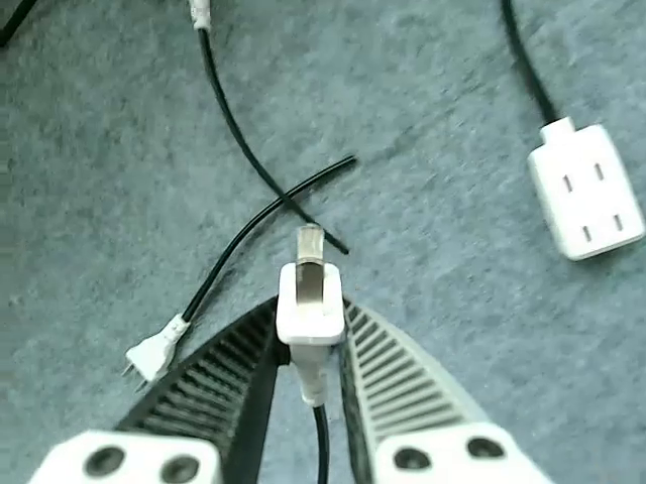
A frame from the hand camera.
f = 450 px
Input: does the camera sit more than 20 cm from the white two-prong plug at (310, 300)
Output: no
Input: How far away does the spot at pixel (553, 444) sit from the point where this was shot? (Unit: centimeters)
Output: 22.2
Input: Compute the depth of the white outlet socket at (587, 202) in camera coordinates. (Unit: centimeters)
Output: 18.3
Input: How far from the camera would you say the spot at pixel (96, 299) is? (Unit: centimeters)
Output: 27.0
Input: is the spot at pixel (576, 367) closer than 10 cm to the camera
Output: no
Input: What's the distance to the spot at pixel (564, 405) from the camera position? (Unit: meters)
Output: 0.218
